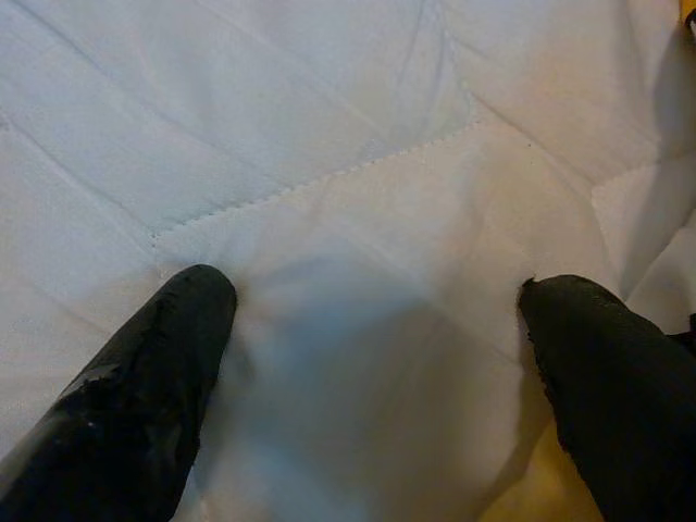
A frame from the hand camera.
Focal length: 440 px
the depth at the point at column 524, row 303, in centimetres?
10.4 cm
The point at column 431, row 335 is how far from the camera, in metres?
0.103 m
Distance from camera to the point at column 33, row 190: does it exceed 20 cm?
no
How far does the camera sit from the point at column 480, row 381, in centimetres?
10.1 cm
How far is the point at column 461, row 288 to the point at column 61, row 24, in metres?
0.111 m
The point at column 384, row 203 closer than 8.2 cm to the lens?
no
